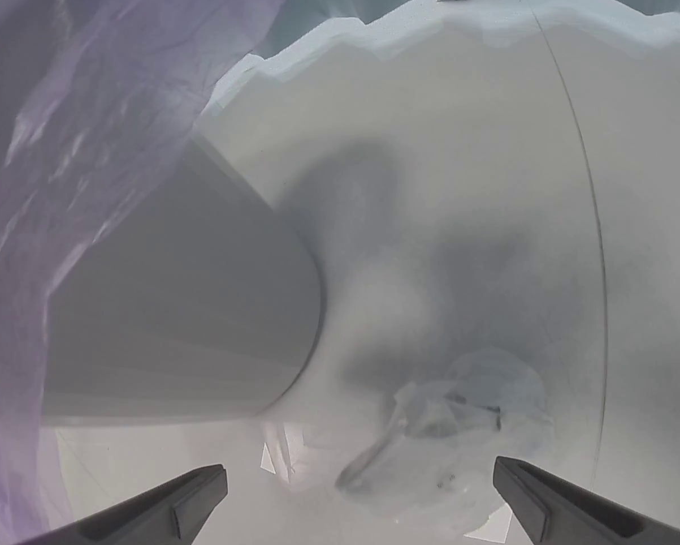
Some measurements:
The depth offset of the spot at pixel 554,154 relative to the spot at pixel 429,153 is -5 centimetres.
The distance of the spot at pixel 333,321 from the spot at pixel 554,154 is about 24 centimetres.
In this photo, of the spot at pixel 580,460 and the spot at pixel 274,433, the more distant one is the spot at pixel 274,433.
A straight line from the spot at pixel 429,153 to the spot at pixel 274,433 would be 28 centimetres long.
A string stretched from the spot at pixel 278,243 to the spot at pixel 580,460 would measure 24 centimetres.
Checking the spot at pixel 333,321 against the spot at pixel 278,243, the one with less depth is the spot at pixel 278,243.
